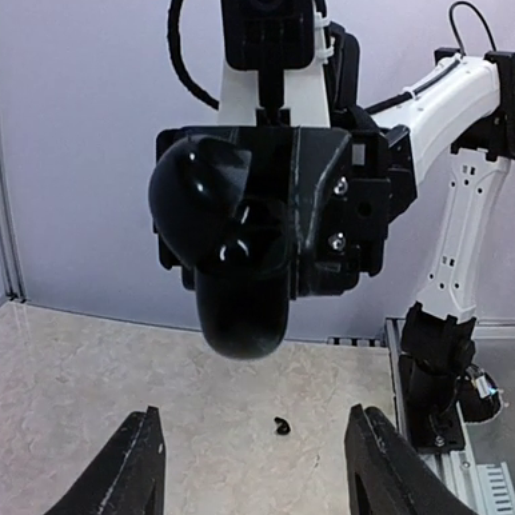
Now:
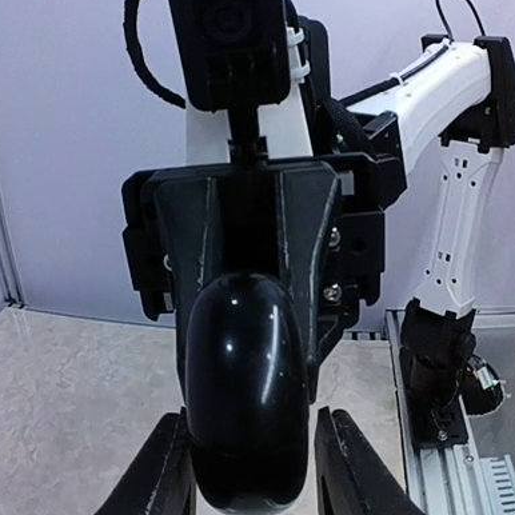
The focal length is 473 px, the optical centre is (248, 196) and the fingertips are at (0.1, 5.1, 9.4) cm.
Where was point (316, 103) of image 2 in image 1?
[343, 105]
